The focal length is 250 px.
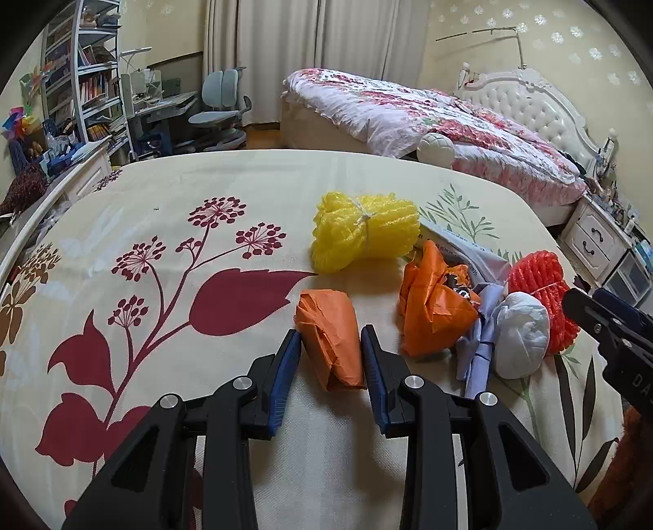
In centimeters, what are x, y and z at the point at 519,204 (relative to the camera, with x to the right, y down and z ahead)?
(30.8, -11.2, 30.5)

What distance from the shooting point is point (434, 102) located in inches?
40.56

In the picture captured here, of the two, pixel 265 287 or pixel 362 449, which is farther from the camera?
pixel 265 287

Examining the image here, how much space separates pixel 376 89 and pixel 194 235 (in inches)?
53.66

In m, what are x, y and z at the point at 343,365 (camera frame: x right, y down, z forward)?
(0.007, 0.038, 0.100)

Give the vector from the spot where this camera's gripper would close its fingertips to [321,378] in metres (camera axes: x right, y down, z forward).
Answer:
(-0.002, 0.012, -0.025)

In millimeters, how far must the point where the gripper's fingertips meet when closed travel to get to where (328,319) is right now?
22

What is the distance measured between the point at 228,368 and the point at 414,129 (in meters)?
0.633

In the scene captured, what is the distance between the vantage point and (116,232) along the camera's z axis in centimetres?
18.7

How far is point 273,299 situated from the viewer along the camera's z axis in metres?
0.152

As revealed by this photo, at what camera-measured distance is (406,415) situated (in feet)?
0.215

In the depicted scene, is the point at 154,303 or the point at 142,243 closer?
the point at 154,303

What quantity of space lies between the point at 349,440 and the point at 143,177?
39.3 centimetres

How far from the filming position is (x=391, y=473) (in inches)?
3.42

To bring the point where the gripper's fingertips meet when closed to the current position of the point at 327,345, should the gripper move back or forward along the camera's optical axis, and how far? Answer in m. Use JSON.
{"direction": "back", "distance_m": 0.025}

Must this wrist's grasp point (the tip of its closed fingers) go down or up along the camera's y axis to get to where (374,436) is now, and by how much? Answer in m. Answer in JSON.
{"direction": "down", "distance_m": 0.043}

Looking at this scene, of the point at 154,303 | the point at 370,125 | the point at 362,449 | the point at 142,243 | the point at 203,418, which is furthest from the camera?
the point at 370,125

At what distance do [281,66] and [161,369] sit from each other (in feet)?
9.136

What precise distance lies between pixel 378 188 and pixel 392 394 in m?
0.229

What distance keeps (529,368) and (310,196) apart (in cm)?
22.9

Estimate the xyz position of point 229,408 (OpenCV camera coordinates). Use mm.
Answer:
(-29, 40, 63)

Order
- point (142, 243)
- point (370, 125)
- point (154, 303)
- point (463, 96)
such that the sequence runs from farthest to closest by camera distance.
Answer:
point (463, 96) > point (370, 125) > point (142, 243) > point (154, 303)

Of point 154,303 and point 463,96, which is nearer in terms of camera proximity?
point 154,303

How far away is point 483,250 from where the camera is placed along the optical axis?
160mm

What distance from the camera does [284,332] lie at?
0.449ft

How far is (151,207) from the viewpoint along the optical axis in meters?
0.217

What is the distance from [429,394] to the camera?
69 millimetres
